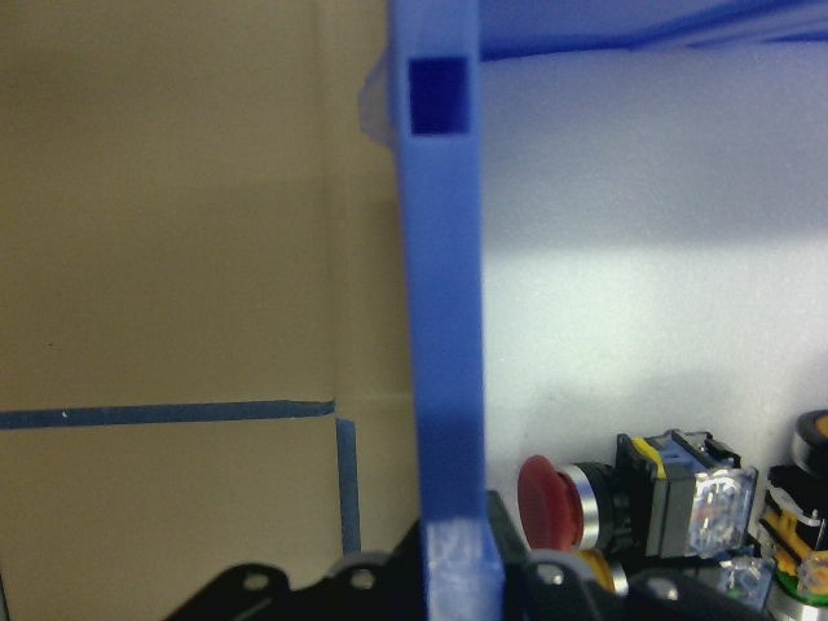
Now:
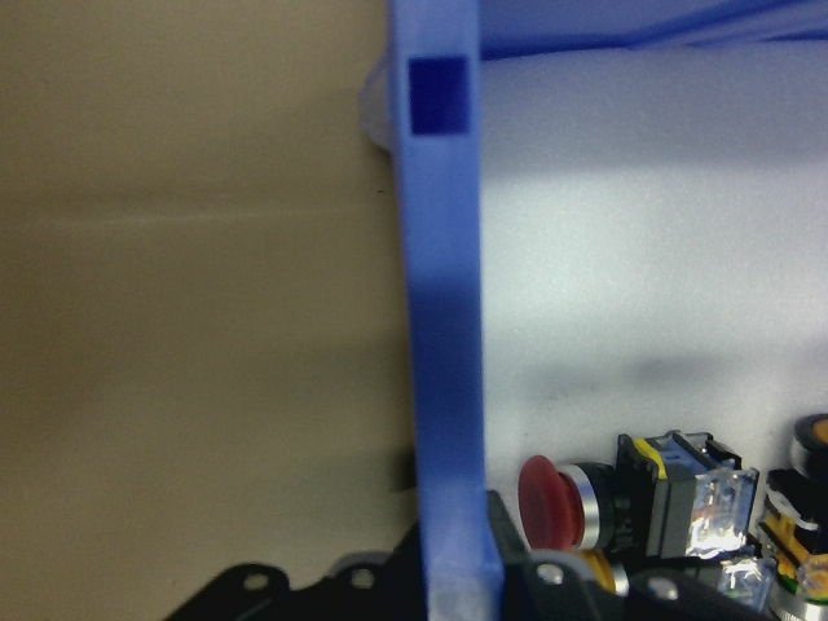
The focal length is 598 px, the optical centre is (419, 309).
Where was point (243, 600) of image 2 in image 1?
on the gripper
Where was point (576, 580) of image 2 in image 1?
on the gripper
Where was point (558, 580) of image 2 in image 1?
on the gripper
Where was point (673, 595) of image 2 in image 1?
on the gripper
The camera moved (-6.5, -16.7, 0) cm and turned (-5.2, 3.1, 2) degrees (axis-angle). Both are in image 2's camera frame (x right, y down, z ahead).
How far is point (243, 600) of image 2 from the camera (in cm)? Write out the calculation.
In image 1: it moves with the camera, so can't triangulate
Depth ≈ 10.5 cm
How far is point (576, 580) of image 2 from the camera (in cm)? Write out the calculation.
In image 1: it moves with the camera, so can't triangulate
Depth ≈ 11.1 cm
